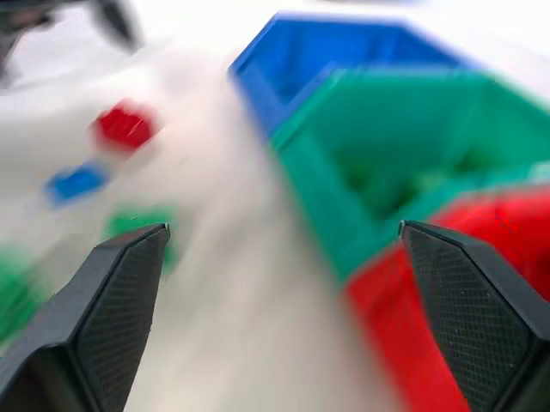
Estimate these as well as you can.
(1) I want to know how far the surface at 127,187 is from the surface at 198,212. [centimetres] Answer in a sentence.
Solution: The distance of the surface at 127,187 from the surface at 198,212 is about 5.3 cm.
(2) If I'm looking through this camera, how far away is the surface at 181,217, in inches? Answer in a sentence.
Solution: In camera coordinates, the surface at 181,217 has a depth of 8.3 in.
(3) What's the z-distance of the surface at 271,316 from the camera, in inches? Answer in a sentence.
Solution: The surface at 271,316 sits 6.7 in from the camera.
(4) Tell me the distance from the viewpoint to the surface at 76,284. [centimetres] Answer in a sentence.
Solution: The surface at 76,284 lies at roughly 6.2 cm from the camera.
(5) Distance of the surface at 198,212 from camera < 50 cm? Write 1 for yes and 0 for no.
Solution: 1
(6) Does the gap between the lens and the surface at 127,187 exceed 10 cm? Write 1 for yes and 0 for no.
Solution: 1
